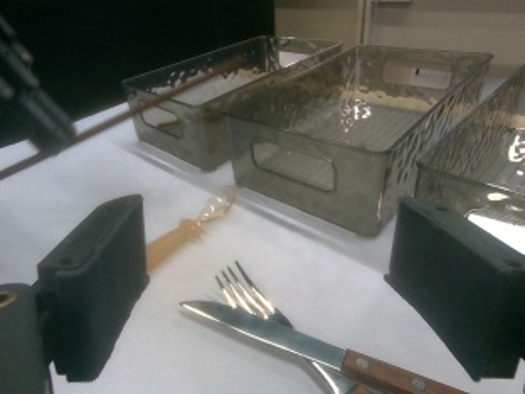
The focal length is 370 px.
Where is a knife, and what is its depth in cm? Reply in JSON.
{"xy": [381, 374], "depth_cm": 18.5}
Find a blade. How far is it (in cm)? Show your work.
Pixel: (258, 329)
Edge pixels: (189, 301), (342, 360)
Apparent size = √((342 − 189)² + (360 − 301)²) = 164 px
True size ≈ 10.2 cm
Distance = focal length × true size / apparent size = 370 × 10.2 / 164 = 23.0 cm
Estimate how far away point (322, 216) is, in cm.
30.5
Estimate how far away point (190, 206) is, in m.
0.349
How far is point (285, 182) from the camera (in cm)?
31.5
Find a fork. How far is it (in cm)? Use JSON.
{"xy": [244, 297], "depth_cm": 25.2}
